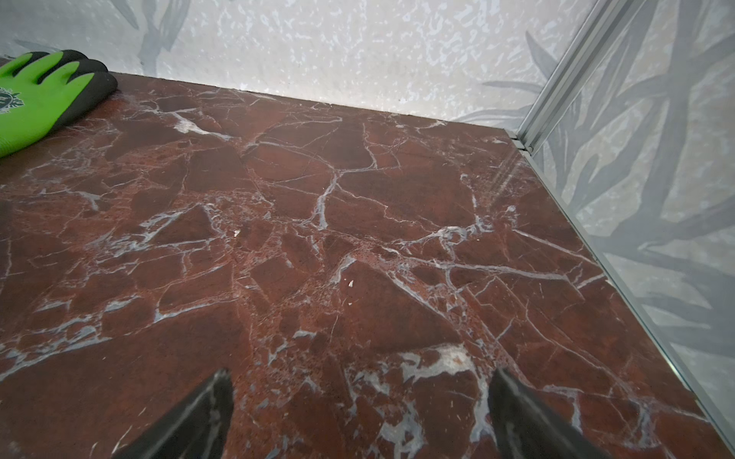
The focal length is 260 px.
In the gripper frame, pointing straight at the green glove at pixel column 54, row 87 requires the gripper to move up.
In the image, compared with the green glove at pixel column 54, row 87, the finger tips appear lower.
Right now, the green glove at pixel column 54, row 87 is 41.5 centimeters from the gripper tips.
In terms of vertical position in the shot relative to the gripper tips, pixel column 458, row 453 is further down.
